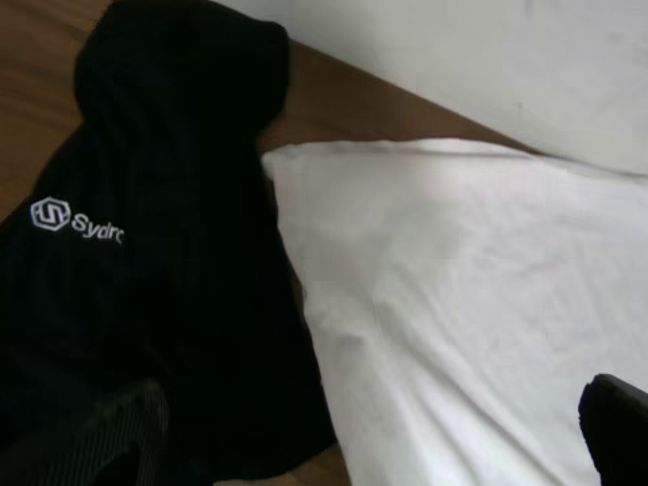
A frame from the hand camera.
the small white logo @ (50,209) side relative to gripper (left/right) - Left.
nearest fingertip candidate the cloth @ (502,267) vs the black garment @ (122,288) - The black garment.
approach-axis distance from fingertips to the small white logo @ (50,209) - 19.9 centimeters.
